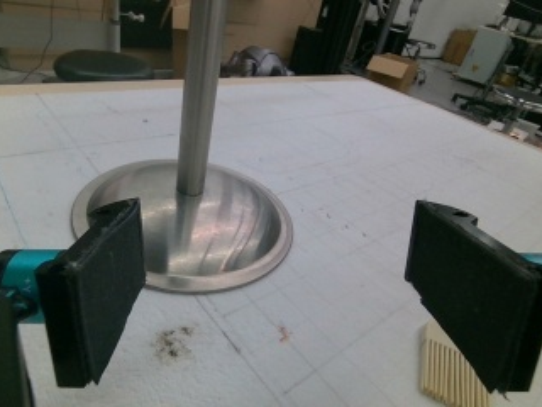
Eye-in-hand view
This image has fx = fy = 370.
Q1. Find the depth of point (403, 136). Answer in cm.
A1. 50.1

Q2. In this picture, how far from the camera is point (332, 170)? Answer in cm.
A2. 36.6

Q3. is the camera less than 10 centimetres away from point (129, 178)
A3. No.

